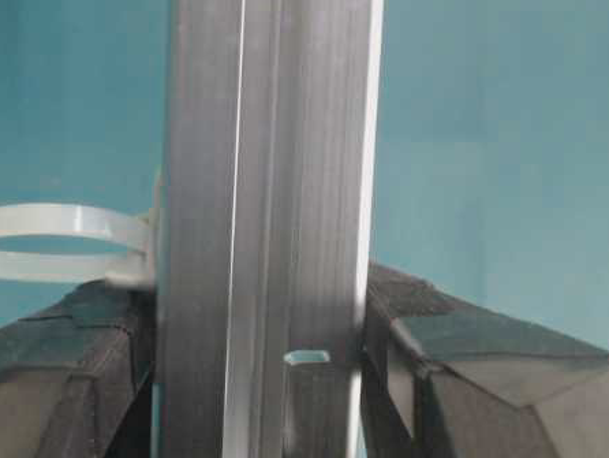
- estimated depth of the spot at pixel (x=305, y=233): 0.11 meters
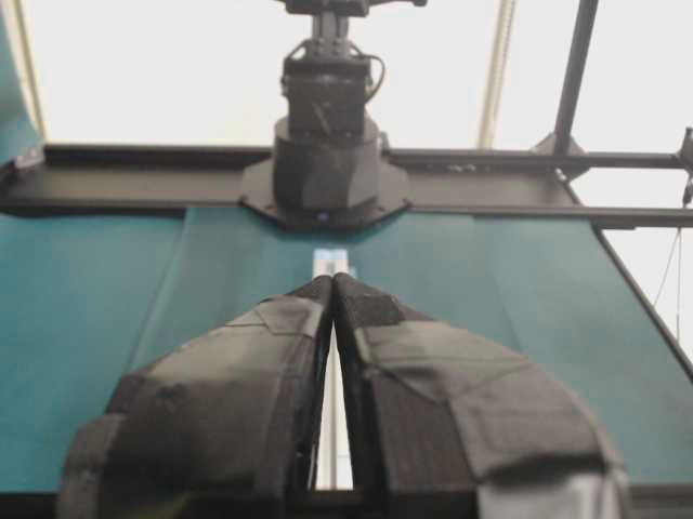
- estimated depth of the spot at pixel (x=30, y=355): 0.50 meters
